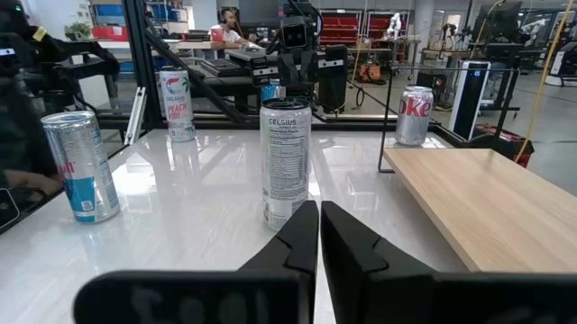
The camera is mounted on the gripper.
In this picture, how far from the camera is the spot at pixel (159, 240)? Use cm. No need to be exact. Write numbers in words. Thirty-five centimetres.
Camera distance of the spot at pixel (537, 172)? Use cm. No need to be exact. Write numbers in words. Two hundred forty-two centimetres.
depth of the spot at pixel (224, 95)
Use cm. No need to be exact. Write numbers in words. One hundred eleven centimetres.
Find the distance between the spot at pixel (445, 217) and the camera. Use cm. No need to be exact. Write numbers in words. Thirty-two centimetres.
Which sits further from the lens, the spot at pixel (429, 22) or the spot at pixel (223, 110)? The spot at pixel (429, 22).
